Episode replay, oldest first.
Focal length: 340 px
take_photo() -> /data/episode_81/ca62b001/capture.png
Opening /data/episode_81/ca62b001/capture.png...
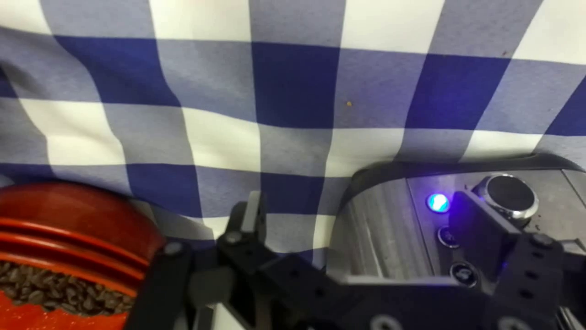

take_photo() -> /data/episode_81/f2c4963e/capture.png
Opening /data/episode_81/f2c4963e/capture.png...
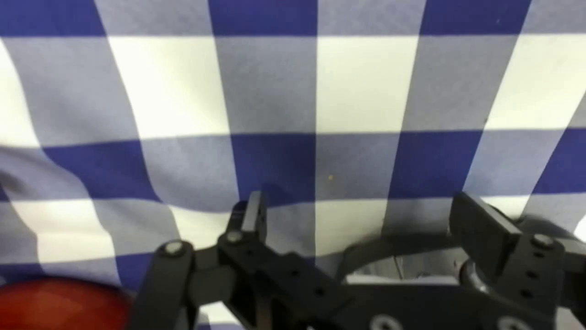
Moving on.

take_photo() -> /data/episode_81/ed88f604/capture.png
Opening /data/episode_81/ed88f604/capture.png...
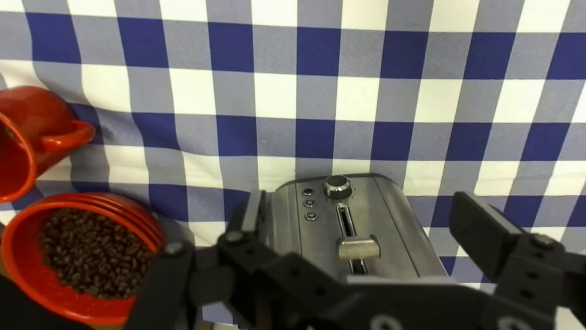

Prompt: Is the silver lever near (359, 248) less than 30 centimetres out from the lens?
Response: yes

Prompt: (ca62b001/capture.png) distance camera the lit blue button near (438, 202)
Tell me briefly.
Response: 16.1 centimetres.

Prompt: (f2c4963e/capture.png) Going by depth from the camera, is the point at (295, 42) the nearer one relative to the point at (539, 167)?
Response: yes

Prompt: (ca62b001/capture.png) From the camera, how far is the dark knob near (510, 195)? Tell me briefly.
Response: Close to 14.8 centimetres.

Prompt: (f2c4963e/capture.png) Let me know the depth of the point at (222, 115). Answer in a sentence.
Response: It's about 14.4 centimetres away.

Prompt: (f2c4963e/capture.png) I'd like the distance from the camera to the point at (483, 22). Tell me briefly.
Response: Approximately 12.4 centimetres.

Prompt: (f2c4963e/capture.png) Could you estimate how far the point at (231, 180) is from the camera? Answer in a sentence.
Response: It's about 16.5 centimetres away.

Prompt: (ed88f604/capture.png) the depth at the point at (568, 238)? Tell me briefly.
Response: 39.5 centimetres, roughly.

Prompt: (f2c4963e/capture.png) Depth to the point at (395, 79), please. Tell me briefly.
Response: About 13.6 centimetres from the camera.

